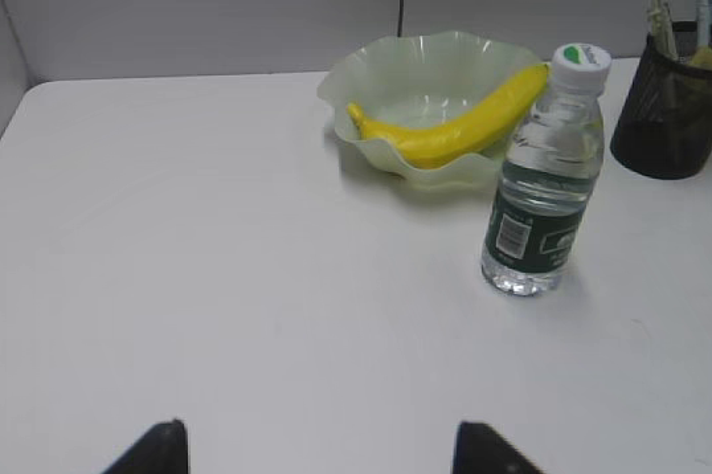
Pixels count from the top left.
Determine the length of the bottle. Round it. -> About 0.17 m
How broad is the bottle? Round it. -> About 0.05 m
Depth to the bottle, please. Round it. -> About 0.39 m
